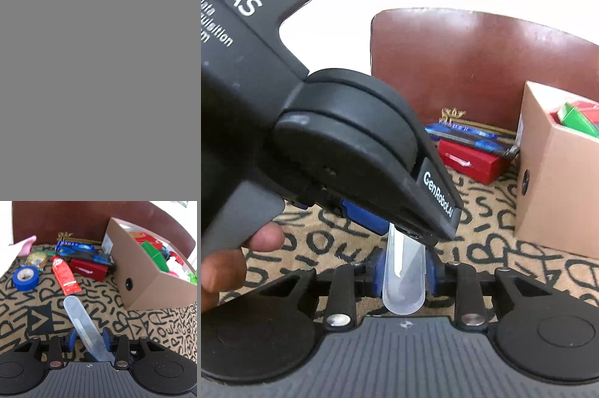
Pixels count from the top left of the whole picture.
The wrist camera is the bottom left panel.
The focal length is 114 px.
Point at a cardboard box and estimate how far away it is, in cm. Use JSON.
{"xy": [137, 279], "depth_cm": 19.2}
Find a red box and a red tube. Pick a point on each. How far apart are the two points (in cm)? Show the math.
Red box: pixel (89, 270), depth ≈ 24.2 cm
Red tube: pixel (65, 275), depth ≈ 22.9 cm
Offset across the image ≈ 5.3 cm
Depth offset = 24.2 − 22.9 = 1.3 cm
Distance = √(offset across the image² + depth offset²) = √(5.3² + 1.3²) = 5.5 cm
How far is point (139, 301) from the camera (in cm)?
20.5
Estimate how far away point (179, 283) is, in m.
0.163
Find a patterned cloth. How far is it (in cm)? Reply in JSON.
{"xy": [8, 319], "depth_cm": 16.0}
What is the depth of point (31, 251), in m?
0.275
